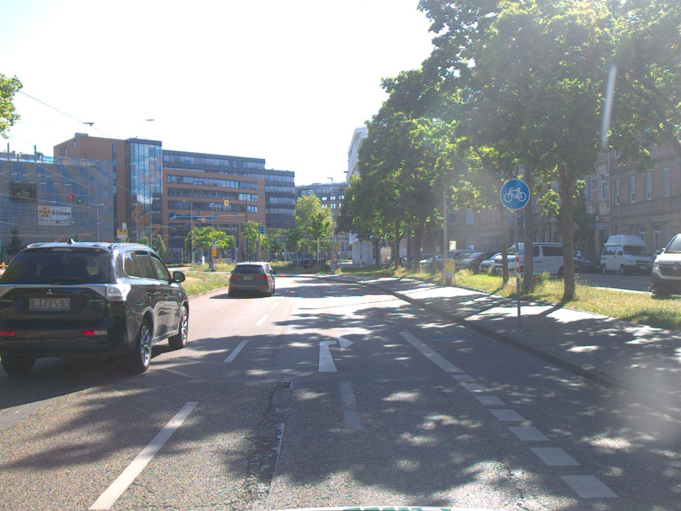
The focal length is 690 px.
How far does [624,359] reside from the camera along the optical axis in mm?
9893

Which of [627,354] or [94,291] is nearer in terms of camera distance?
[94,291]

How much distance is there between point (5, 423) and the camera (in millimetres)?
6976

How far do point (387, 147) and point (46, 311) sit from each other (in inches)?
1481

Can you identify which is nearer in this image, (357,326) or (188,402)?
(188,402)

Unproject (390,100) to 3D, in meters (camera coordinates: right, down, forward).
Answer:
(1.52, -4.54, 21.03)

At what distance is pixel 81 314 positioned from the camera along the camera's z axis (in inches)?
308

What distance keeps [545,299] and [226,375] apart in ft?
45.1

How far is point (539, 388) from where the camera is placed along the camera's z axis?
8.35 meters

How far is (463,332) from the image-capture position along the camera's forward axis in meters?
15.1

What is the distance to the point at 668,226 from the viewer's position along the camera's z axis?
45301 mm

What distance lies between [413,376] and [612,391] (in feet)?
8.26

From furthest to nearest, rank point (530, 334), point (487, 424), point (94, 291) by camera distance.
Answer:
point (530, 334) → point (94, 291) → point (487, 424)

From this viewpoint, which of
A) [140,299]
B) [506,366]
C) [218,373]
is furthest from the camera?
[506,366]

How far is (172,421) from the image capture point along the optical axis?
6.72m

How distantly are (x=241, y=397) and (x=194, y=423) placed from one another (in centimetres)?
113

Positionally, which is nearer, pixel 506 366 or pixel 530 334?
pixel 506 366

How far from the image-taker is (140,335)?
8867 mm

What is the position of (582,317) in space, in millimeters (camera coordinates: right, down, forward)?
(5468, 1344, 15353)

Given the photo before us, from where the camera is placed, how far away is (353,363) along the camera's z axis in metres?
10.5

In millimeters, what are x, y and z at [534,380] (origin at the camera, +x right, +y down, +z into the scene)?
(2516, 1543, 8838)

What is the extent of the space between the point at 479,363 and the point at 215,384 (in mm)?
4177

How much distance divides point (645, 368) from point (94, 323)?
705cm
